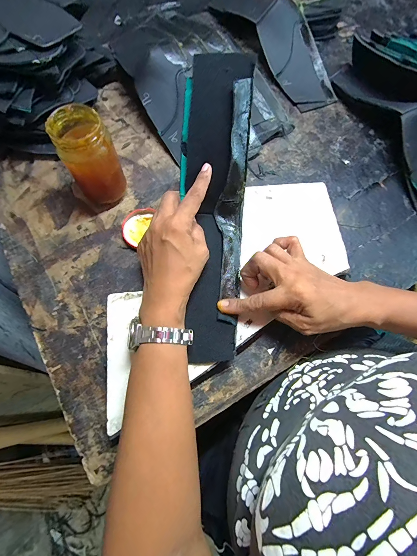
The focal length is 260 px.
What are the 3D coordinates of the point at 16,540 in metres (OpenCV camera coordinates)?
(-0.545, 0.746, 0.740)

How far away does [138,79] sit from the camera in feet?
1.227

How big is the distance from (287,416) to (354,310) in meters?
0.126

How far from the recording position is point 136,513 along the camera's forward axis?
0.628ft

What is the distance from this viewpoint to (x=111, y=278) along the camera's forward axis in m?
0.331

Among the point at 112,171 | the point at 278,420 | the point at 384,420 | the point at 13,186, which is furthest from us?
the point at 13,186

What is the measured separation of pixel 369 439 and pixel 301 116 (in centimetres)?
46.5

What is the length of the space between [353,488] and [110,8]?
0.737m

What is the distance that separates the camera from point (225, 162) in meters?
0.295

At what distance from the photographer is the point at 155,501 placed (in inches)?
7.66

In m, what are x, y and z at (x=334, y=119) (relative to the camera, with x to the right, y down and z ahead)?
(0.213, -0.268, 0.439)

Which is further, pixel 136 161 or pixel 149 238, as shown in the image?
pixel 136 161

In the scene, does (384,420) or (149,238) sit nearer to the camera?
(384,420)

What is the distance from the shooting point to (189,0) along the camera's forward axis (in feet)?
1.680

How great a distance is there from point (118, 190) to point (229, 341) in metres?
0.243

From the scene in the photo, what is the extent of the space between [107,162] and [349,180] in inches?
13.69

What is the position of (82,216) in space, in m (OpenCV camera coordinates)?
(-0.173, -0.084, 0.356)

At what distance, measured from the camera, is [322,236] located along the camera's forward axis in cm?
34.2

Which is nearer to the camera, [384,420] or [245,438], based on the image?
[384,420]

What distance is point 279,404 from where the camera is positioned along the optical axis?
27.5 centimetres

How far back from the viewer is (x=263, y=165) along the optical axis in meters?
0.399

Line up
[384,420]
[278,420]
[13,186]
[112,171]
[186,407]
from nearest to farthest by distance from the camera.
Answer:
1. [384,420]
2. [186,407]
3. [278,420]
4. [112,171]
5. [13,186]

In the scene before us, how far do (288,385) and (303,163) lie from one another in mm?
323
